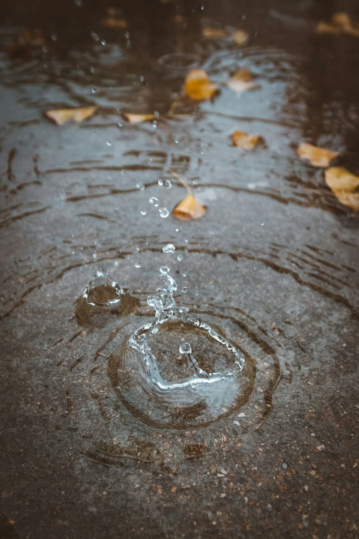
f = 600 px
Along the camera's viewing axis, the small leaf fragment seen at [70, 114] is 507 mm out.
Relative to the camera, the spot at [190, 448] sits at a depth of 297 mm.
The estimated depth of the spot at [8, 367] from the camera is 326 mm.
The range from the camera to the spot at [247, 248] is 390 mm.
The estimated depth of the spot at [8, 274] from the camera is 369 mm.
